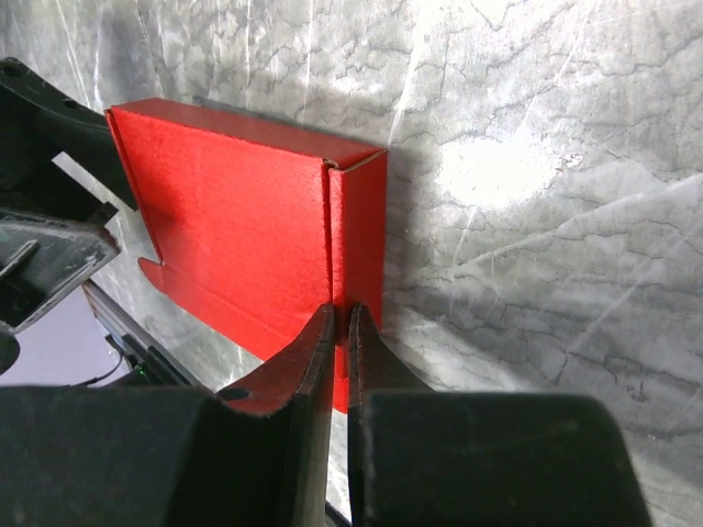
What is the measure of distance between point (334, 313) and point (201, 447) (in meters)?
0.11

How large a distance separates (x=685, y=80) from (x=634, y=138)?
0.01m

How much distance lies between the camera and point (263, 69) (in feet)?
0.53

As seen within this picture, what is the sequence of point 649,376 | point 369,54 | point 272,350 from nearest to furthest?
point 649,376 < point 369,54 < point 272,350

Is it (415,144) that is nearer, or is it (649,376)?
(649,376)

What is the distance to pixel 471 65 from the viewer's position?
104mm

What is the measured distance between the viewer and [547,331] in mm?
118

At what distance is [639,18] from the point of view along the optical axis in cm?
7.8

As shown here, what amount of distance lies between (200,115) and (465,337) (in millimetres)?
128

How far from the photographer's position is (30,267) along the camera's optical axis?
191mm

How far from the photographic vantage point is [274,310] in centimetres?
17.2

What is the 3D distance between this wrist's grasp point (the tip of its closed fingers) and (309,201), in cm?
4.3

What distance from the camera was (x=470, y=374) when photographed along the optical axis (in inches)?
5.75

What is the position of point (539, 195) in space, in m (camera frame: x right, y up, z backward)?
(0.044, 0.016, -0.105)

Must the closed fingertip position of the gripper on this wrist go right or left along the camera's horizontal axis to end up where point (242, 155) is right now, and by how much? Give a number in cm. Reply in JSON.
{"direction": "left", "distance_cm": 3.2}

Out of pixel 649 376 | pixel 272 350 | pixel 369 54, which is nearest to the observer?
pixel 649 376

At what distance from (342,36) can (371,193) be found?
0.155ft

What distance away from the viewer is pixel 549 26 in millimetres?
89

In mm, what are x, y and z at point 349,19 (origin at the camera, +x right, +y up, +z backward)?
(-3, 69, -123)

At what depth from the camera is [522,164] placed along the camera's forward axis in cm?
10.5

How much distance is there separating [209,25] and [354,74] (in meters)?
0.08

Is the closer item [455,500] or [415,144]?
[455,500]

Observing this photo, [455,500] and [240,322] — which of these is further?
[240,322]

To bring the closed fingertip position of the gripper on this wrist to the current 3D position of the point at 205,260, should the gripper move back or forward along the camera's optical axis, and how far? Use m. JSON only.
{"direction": "forward", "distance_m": 0.042}

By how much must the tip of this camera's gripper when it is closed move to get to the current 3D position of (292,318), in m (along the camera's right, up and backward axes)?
(-0.020, -0.004, -0.017)

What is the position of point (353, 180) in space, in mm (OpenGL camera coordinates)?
(-2, 22, -120)
